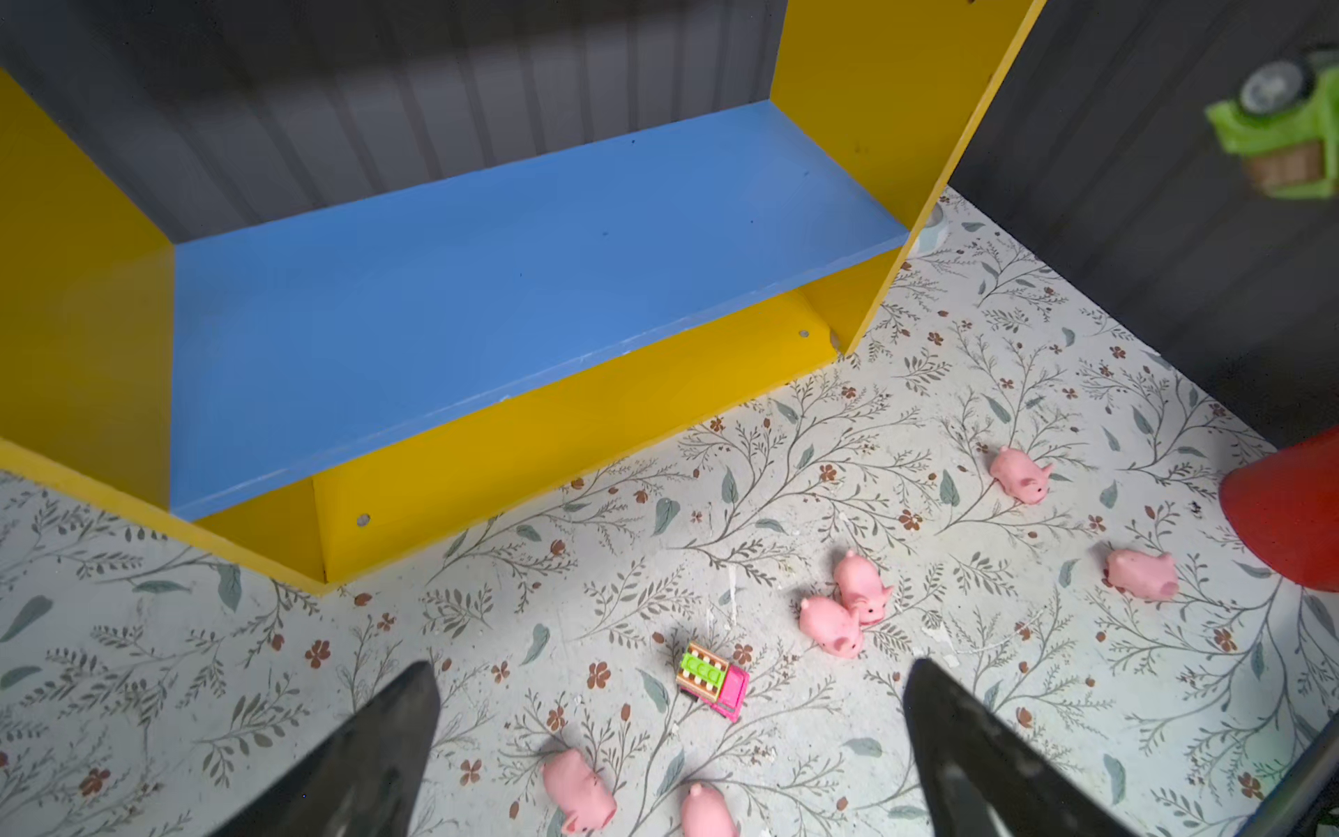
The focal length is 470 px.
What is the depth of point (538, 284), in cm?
31.7
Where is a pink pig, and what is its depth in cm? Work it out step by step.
Pixel: (574, 786)
Edges: (554, 801), (601, 781)
Apparent size = √((601 - 554)² + (801 - 781)²) = 51 px
Actual size ≈ 2.9 cm
Distance from the camera = focal length × actual size / apparent size = 470 × 2.9 / 51 = 26.7 cm
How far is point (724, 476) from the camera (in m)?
0.413
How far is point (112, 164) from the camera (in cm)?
37.3
